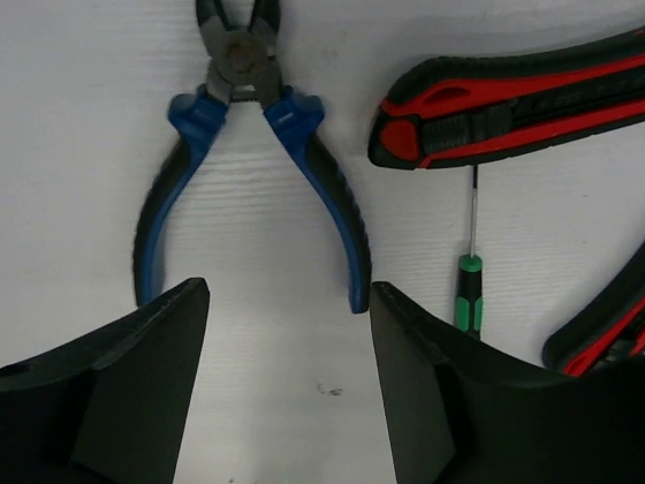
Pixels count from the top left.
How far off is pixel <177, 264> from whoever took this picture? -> around 21.0 cm
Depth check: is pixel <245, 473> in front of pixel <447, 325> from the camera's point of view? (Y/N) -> N
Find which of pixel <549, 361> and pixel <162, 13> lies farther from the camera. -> pixel <549, 361>
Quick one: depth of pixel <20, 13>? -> around 14.7 cm
